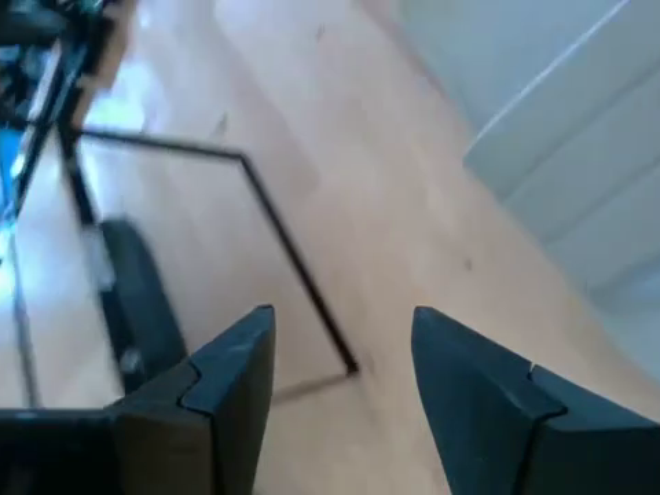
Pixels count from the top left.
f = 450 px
1. What depth does the camera see the surface at (79, 257) at (inches)? Number only.
23.5
2. Less than 8.6 inches from the camera: is that where the surface at (283, 172) is?
No
3. what is distance between the surface at (228, 132) and the surface at (283, 172)
Answer in inches. Number only.
3.3
4. Distance from camera: which is greater, the surface at (392, 260) or the surface at (299, 113)?
surface at (299, 113)
5. Of the two, the surface at (253, 226) and the surface at (352, 165), which one is farther back?
surface at (253, 226)
6. Give me the range from the camera to the surface at (228, 132). Answer in inches. Number only.
15.3
7. Give me the direct distance from the surface at (392, 260) to the surface at (253, 226). Answer in inches. Number only.
5.4
